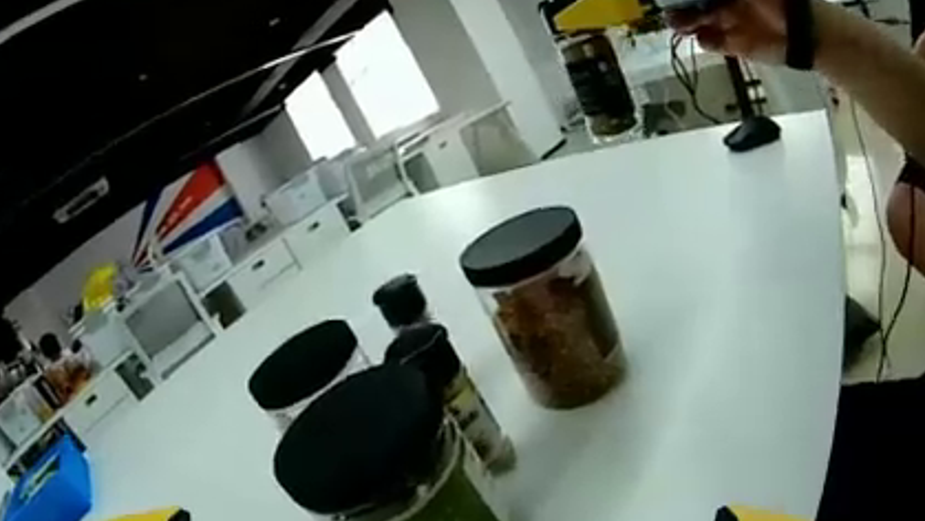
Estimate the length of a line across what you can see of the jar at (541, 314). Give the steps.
Real size: about 7.5 cm
Endpoints: (500, 335), (601, 284)
Size in the image = sqrt((601 - 500)^2 + (335 - 284)^2) = 113 px
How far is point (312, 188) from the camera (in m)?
2.71
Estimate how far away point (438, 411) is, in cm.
19.2
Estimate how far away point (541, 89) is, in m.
4.29
